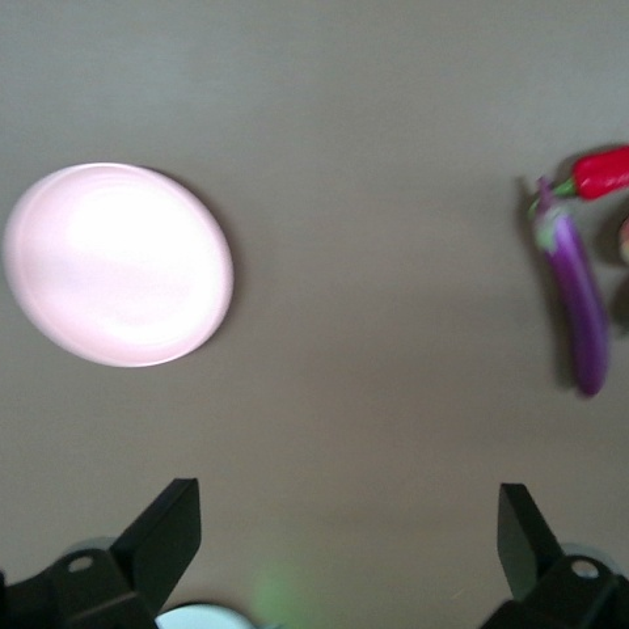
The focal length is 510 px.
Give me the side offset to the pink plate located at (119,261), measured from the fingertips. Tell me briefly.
About 24 cm left, I think.

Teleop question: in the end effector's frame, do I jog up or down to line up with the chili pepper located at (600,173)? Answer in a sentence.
The gripper should go up.

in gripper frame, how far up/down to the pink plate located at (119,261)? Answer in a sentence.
Move 9 cm up.

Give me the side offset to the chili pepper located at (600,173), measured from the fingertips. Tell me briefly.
About 22 cm right, I think.

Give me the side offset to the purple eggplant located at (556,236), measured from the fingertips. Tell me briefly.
About 18 cm right, I think.

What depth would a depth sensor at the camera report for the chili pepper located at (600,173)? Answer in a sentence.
That's 48 cm.

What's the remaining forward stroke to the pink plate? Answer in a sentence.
I'd say 33 cm.

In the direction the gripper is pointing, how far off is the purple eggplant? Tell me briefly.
34 cm from the fingertips.

